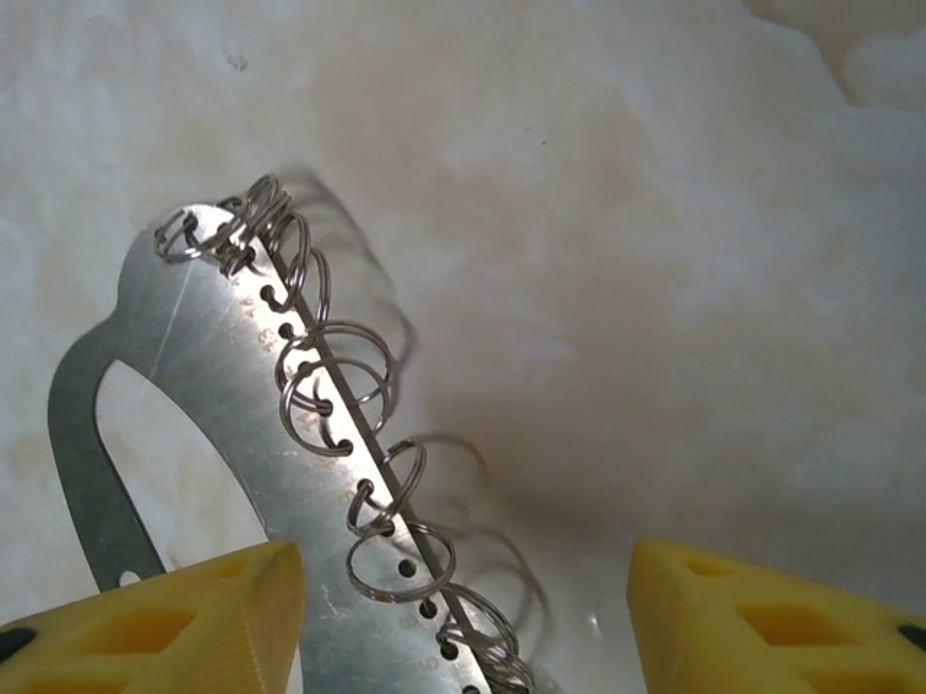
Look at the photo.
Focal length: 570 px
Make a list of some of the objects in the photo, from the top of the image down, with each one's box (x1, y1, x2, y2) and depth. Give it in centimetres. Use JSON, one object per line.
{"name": "silver metal ring", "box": [153, 208, 204, 263], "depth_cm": 13.7}
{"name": "silver metal ring", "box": [266, 211, 311, 312], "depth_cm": 13.2}
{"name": "metal plate with holes", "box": [48, 233, 489, 694], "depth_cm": 13.7}
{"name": "silver metal ring", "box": [311, 249, 331, 325], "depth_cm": 13.1}
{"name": "silver metal ring", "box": [279, 356, 391, 457], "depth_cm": 13.3}
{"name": "silver metal ring", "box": [347, 440, 427, 536], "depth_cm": 12.8}
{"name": "silver metal ring", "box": [346, 522, 457, 604], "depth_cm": 12.6}

